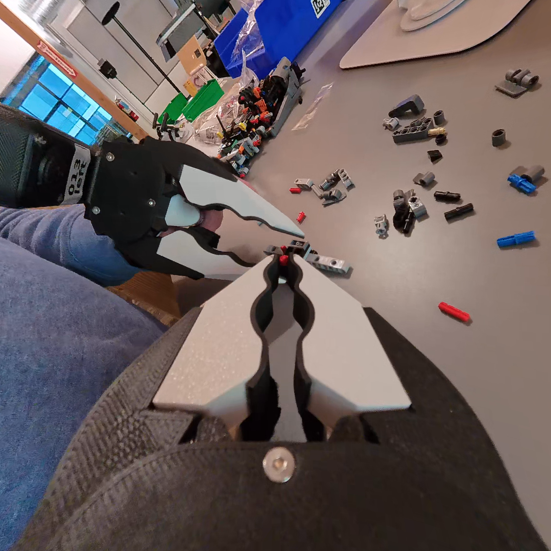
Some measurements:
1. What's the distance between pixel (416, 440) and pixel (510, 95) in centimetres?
26.1 centimetres
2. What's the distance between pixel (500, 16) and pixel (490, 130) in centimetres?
14.5 centimetres
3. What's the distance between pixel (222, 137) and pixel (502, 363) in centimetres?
47.0 centimetres
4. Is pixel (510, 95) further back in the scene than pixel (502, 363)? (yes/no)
yes
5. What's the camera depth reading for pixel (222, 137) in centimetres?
45.1 centimetres
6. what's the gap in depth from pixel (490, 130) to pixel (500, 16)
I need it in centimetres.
4.9 centimetres
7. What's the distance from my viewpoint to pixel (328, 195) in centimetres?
25.6 centimetres
